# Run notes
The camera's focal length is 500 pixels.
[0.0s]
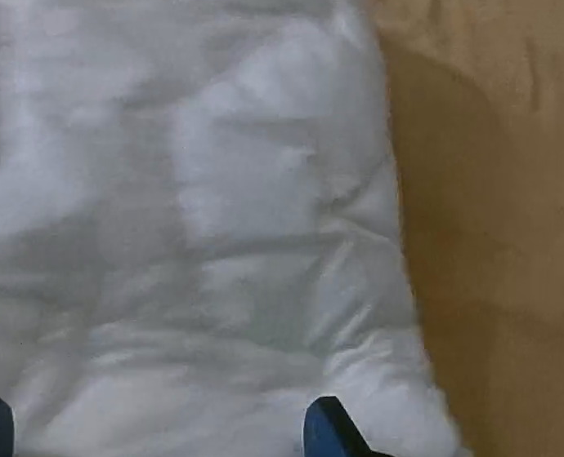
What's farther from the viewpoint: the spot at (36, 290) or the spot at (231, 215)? spot at (231, 215)
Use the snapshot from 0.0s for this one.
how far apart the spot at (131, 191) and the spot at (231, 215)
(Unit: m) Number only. 0.036
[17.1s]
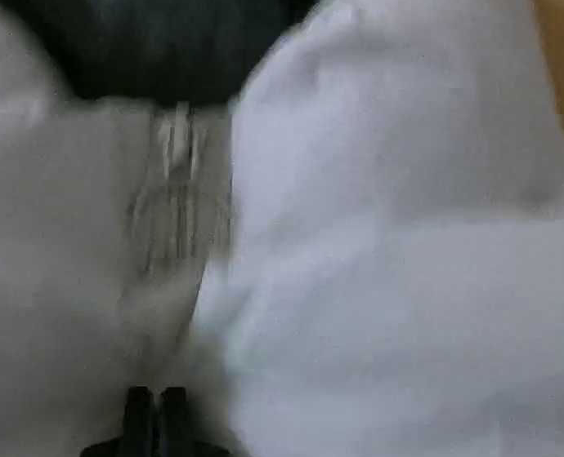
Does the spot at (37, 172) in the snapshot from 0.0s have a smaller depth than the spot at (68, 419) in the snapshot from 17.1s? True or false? False
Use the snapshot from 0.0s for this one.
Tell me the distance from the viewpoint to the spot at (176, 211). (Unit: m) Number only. 0.171
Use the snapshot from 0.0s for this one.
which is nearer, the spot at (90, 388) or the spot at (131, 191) spot at (90, 388)
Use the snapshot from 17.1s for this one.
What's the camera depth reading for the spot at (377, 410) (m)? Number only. 0.100
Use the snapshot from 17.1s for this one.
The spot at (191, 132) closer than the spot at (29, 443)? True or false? False
